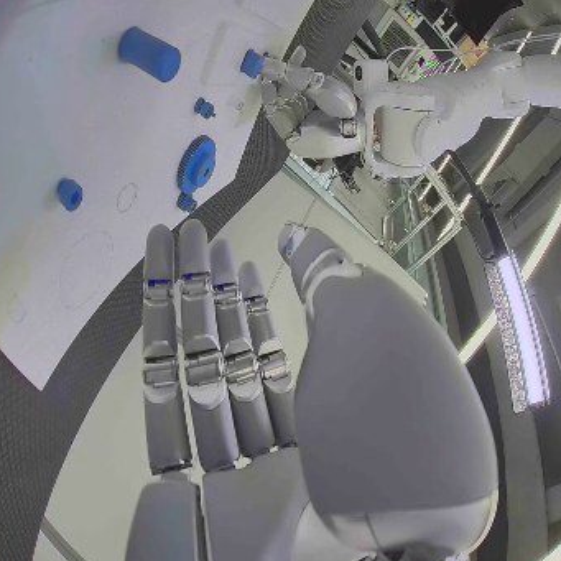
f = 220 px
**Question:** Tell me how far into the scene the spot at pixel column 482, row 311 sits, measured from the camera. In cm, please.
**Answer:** 180.1 cm.

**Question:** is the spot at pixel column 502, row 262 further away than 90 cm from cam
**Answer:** No.

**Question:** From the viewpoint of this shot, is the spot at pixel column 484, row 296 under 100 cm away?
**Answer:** No.

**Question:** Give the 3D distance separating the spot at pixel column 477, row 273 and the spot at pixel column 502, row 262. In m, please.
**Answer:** 2.273 m.

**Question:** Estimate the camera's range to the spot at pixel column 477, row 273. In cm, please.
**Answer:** 197.4 cm.

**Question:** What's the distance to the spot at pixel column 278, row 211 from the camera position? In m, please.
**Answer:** 1.267 m.

